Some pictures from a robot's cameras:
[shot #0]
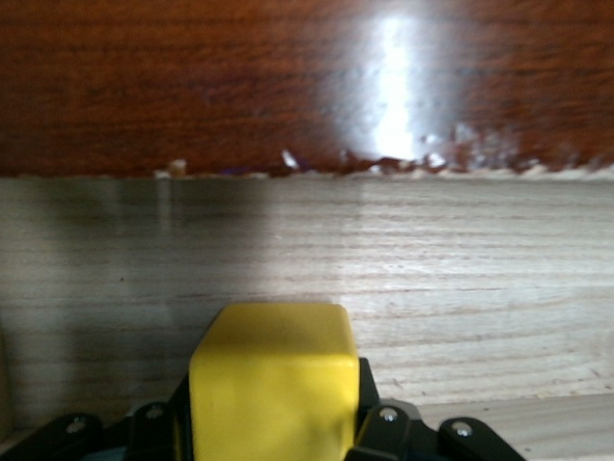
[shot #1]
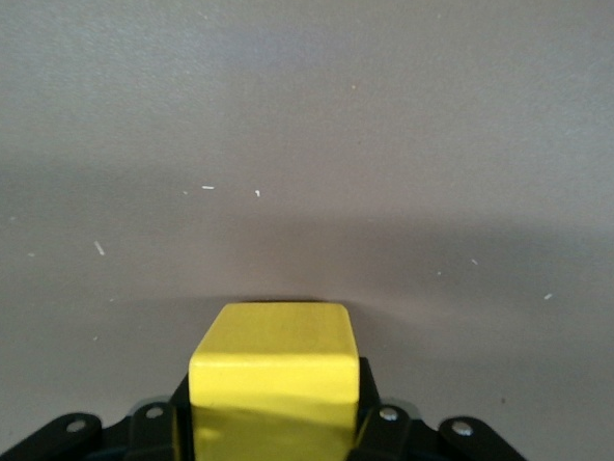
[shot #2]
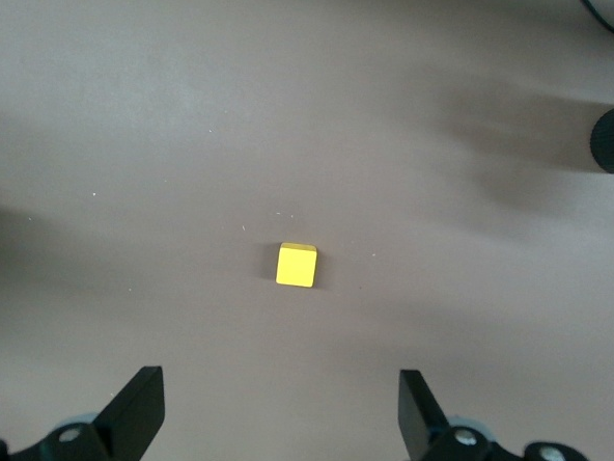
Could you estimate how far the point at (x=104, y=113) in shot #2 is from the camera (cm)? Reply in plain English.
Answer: Somewhere near 56.4 centimetres.
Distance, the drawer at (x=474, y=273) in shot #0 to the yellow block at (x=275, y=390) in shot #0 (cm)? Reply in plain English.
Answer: Close to 10.6 centimetres.
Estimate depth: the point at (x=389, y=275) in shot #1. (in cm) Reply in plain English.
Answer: Depth: 17.0 centimetres.
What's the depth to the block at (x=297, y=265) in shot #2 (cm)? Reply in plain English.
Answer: It's roughly 53.3 centimetres from the lens.
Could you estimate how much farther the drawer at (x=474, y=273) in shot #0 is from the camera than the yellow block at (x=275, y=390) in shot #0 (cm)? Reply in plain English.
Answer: About 5.9 centimetres.
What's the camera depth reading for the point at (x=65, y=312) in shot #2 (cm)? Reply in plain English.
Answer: Approximately 60.0 centimetres.
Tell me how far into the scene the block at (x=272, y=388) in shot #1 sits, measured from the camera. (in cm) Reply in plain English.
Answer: It's roughly 12.1 centimetres from the lens.
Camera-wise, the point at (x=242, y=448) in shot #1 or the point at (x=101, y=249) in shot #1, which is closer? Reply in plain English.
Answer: The point at (x=242, y=448) in shot #1.
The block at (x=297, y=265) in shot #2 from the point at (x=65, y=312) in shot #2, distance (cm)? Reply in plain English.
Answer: Around 36.3 centimetres.
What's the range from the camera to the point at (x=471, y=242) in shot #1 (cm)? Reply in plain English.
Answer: 16.6 centimetres from the camera.
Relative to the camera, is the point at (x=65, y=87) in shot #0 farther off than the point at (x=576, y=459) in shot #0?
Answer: No.
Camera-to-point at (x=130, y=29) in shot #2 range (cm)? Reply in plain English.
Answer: Looks like 54.9 centimetres.
